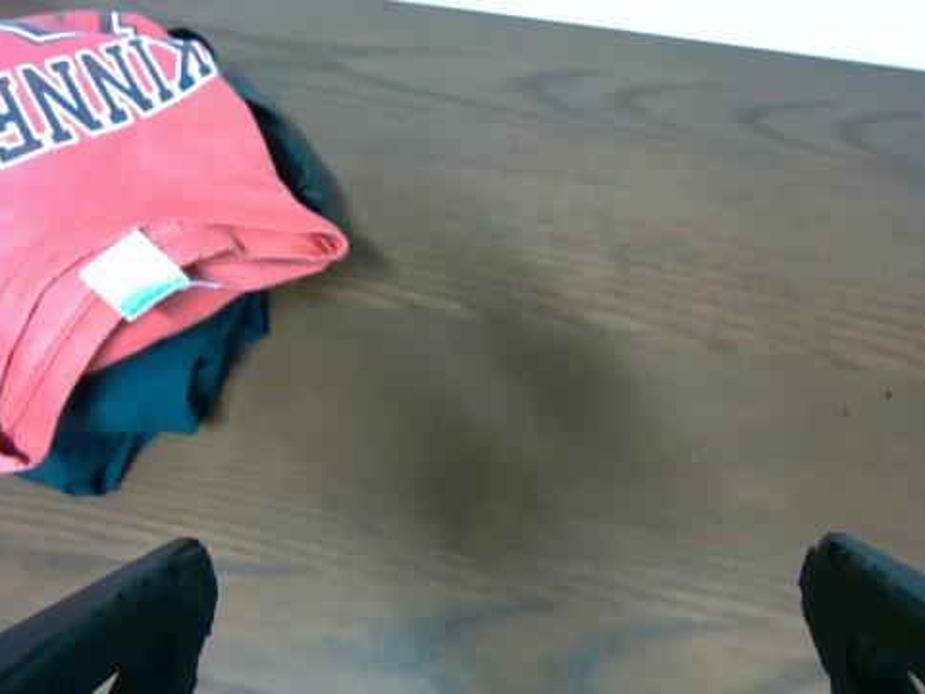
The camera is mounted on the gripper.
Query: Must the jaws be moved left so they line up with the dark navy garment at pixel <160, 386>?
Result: Yes
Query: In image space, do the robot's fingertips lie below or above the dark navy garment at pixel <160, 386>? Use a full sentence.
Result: The robot's fingertips appear below the dark navy garment at pixel <160, 386> in the image.
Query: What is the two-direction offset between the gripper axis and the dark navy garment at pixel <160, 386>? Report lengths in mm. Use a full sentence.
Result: The alignment correction needed for the dark navy garment at pixel <160, 386> in the gripper's own frame is 195 millimeters to the left and 99 millimeters down.
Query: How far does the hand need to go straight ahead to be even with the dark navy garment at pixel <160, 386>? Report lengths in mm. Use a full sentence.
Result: The forward distance from the fingertips along the tool axis to the dark navy garment at pixel <160, 386> is 230 millimeters.
